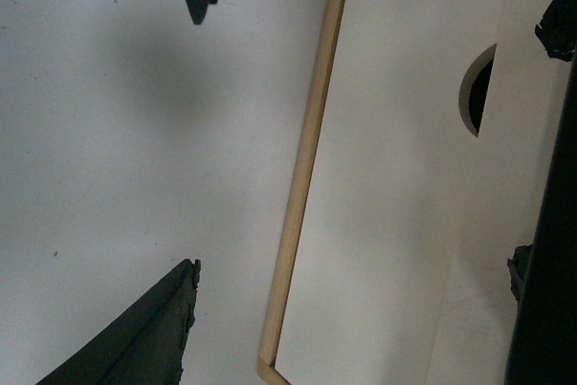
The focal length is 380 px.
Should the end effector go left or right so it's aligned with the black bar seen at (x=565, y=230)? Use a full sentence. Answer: To reach the black bar seen at (x=565, y=230), the hand has to go right.
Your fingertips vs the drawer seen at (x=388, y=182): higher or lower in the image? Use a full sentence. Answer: In the image, the fingertips appear lower than the drawer seen at (x=388, y=182).
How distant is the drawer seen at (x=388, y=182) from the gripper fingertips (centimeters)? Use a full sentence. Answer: The Euclidean distance from the gripper fingertips to the drawer seen at (x=388, y=182) is 8.1 cm.
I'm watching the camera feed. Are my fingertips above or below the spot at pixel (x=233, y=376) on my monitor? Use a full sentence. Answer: The fingertips appear above the spot at pixel (x=233, y=376) in the photo.
